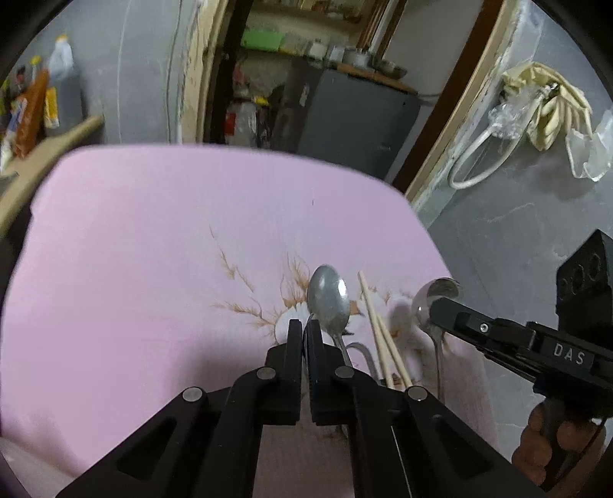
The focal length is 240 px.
Between the surface at column 429, row 158 and the surface at column 159, row 370, the one that lies farther from the camera is the surface at column 429, row 158.
Between the surface at column 169, row 121 and the surface at column 337, row 405, the one that lies farther from the camera is the surface at column 169, row 121.
Between the surface at column 420, row 158 and the surface at column 201, row 341, the one that lies farther from the camera is the surface at column 420, row 158.
The distance separating the surface at column 420, row 158 and the surface at column 337, row 405 is roughly 82.0 centimeters.
The 3D distance between the surface at column 169, row 121 and the surface at column 429, row 158 comes to 74.9 centimeters.
The real-world distance between the surface at column 201, row 341 and the surface at column 159, row 370 is approximately 3.6 centimeters.
Seen from the camera, the surface at column 461, row 411 lies at a depth of 14.9 centimeters.
